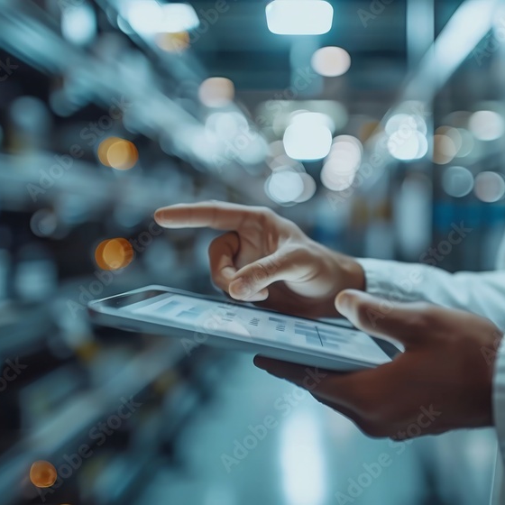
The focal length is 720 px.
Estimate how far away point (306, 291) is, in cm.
69.7
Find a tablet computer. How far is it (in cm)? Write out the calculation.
Position in the image: (240, 329)
Edge pixels: (91, 302), (394, 353)
Apparent span = sqrt((394 - 91)^2 + (353 - 302)^2) = 307 px
Physical span ≈ 21.9 cm
Depth = focal length * physical span / apparent span = 720 * 21.9 / 307 = 51.4 cm
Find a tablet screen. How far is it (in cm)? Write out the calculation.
Position in the image: (260, 325)
Edge pixels: (124, 307), (388, 356)
Apparent span = sqrt((388 - 124)^2 + (356 - 307)^2) = 269 px
Physical span ≈ 20.1 cm
Depth = focal length * physical span / apparent span = 720 * 20.1 / 269 = 53.8 cm
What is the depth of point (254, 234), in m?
0.703
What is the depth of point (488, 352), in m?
0.483
